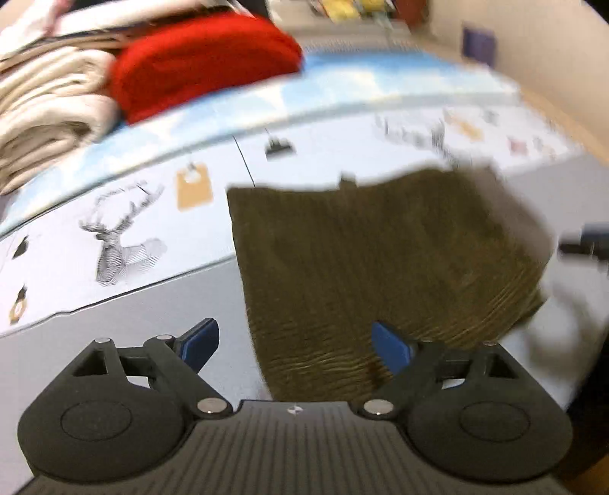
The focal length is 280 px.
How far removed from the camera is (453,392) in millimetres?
60

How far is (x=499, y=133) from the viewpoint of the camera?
0.516m

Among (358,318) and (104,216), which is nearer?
(358,318)

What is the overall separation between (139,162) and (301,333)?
0.514 metres

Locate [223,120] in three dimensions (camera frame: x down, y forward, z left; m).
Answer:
(-0.312, 0.590, 0.171)

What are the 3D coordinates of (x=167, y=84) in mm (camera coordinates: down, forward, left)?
(-473, 618, 358)

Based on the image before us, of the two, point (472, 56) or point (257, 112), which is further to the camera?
point (472, 56)

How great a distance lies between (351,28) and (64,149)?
4.266 ft

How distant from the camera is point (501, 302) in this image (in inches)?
7.67

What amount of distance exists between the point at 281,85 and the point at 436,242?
659 mm

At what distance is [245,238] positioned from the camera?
0.281 m

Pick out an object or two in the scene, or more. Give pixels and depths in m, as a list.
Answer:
- olive ribbed pants [373, 267]: 0.259 m

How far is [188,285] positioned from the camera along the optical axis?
12.59 inches

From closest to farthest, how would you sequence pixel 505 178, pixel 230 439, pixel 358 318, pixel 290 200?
pixel 230 439 < pixel 358 318 < pixel 290 200 < pixel 505 178

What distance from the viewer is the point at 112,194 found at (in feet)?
1.502

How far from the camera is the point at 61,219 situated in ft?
1.435

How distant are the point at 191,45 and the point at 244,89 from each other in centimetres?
20.9

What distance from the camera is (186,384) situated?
6.8cm
